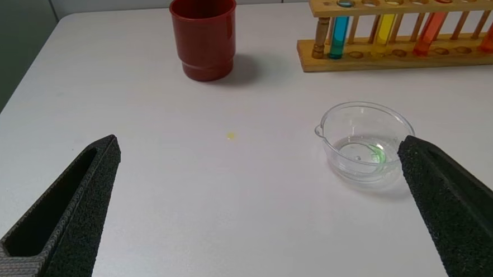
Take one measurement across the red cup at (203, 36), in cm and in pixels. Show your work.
Physical size ≈ 7.3 cm
Endpoints: (175, 36), (235, 36)
Size in pixels = 235 - 175 = 60 px
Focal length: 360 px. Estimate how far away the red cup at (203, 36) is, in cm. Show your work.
Distance from the camera = focal length * physical size / size in pixels = 360 * 7.3 / 60 = 43.8 cm
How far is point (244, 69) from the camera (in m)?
0.49
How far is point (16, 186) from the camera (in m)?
0.37
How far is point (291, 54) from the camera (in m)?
0.51
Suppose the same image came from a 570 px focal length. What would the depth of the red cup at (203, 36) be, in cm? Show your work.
Distance from the camera = focal length * physical size / size in pixels = 570 * 7.3 / 60 = 69.3 cm
